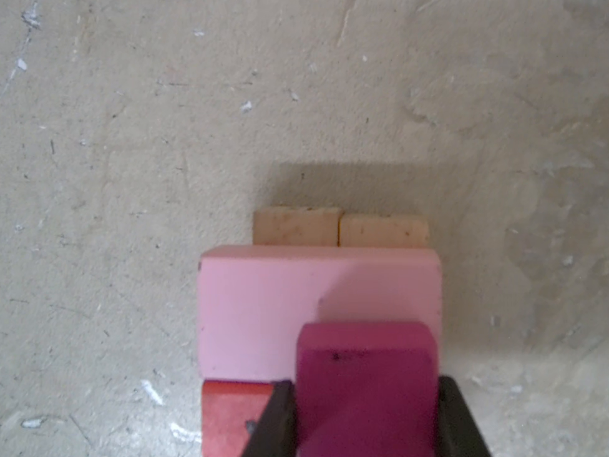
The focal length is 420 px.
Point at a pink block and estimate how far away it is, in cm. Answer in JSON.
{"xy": [268, 289], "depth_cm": 10.3}
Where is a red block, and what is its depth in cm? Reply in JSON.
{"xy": [231, 404], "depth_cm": 10.4}
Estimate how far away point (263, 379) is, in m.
0.104
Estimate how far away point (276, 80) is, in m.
0.133
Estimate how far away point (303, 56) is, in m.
0.132
